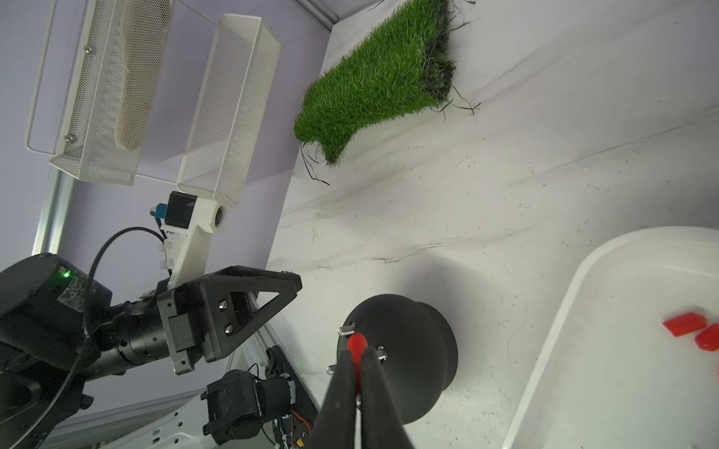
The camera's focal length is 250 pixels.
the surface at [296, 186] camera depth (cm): 63.1
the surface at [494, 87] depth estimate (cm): 30.9
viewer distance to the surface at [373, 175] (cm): 43.8
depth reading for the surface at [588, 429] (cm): 20.3
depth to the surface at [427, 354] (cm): 23.9
